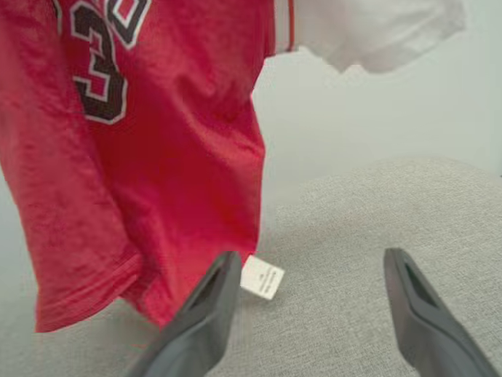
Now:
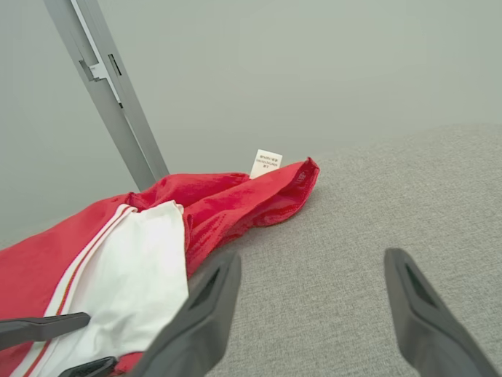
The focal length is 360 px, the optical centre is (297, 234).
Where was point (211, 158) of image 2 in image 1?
hidden
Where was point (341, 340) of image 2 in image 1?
[293, 333]
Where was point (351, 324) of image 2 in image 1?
[301, 321]
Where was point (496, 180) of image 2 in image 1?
[422, 201]
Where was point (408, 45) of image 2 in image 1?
[357, 90]
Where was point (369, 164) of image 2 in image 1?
[321, 194]
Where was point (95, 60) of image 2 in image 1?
hidden
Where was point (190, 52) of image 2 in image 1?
hidden
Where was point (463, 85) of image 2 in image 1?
[409, 121]
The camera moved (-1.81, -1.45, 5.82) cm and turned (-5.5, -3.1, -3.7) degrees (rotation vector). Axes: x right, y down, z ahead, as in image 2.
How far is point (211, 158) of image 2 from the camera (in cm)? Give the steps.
Same point in image 1: hidden, so can't triangulate
Estimated depth ≈ 71.7 cm
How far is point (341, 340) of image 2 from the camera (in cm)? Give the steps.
Same point in image 1: (293, 333)
Lens distortion: small
With the camera's turn undone = (293, 333) rotated by (5.5, 3.1, 3.7) degrees = (307, 297)
Disparity in y = 297 - 340 = -43 px
Pixels from centre = 297 - 234 = 63 px
Depth = (focal length * move down - pixels from centre * move ahead) / disparity = (360 * (-1.45) - 63 * 5.82) / (-43) = (-522 - 366.66) / (-43) = -888.66 / (-43) = 20.7 cm
